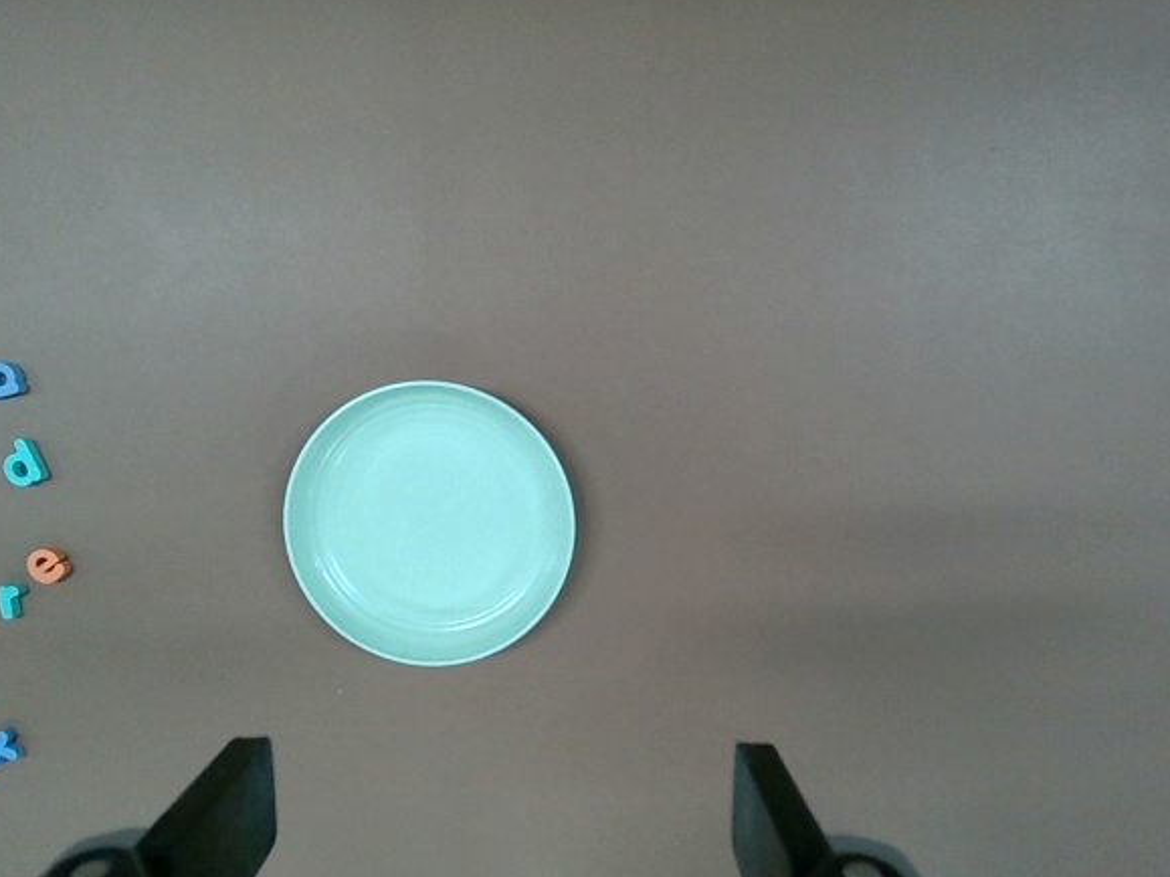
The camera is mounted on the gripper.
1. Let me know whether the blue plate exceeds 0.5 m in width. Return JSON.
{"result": false}
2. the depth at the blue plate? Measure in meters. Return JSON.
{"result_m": 0.551}
